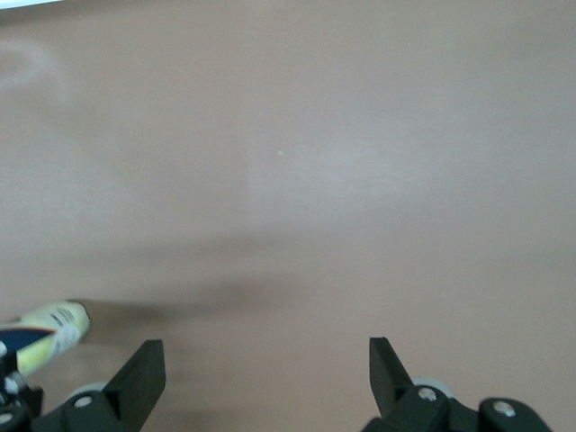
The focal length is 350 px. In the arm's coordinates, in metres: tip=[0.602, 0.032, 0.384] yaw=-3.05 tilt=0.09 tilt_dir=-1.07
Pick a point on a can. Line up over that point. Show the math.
Can: pixel (47, 332)
Spot straight below the gripper: (289, 247)
Error right in the image ≈ -0.325 m
Error up in the image ≈ -0.101 m
Image right, in the arm's axes = (cos(yaw), sin(yaw)) = (cos(-3.05), sin(-3.05)) = (-0.996, -0.091)
Image up, in the arm's axes = (-sin(yaw), cos(yaw)) = (0.091, -0.996)
Move = error right × image right + error up × image up = -0.325 × (-0.996, -0.091) + (-0.101) × (0.091, -0.996) = (0.315, 0.130) m
Goal = tip + move = (0.602, 0.032) + (0.315, 0.130) = (0.917, 0.162) m
Length of the move = √(0.315² + 0.130²) = 0.341 m
Lined up already (within 0.02 m)? 0.341 ≥ 0.02, so no
